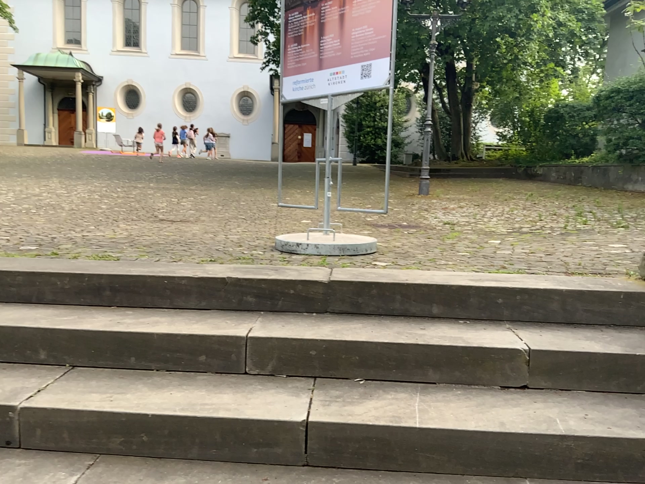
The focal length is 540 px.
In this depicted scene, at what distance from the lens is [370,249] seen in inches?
115

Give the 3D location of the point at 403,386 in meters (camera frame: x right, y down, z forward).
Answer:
(0.30, 0.51, 1.90)

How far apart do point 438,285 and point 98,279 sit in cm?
148

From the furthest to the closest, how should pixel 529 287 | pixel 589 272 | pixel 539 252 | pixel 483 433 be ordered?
pixel 539 252, pixel 589 272, pixel 529 287, pixel 483 433

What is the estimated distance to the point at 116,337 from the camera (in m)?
1.99

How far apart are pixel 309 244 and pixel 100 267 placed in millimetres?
1083

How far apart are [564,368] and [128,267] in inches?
72.2

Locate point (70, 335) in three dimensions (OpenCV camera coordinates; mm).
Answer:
(-931, 351, 2033)

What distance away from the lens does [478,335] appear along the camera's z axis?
1.97 meters

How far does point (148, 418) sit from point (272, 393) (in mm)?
398

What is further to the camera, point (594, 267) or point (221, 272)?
point (594, 267)

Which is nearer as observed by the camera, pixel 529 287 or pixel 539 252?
pixel 529 287

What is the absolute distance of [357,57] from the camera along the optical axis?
10.0 feet

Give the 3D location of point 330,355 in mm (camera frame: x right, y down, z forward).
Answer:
(46, 405, 1927)

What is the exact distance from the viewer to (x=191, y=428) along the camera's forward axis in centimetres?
163

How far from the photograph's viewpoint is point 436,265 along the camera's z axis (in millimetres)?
2674

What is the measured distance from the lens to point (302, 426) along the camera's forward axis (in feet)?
5.31

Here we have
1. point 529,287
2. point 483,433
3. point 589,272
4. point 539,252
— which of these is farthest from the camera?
point 539,252

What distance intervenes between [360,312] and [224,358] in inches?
22.0

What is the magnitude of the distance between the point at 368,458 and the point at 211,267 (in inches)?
46.7

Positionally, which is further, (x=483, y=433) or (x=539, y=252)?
(x=539, y=252)

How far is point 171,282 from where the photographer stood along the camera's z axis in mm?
2336

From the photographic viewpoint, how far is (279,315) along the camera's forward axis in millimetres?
2113
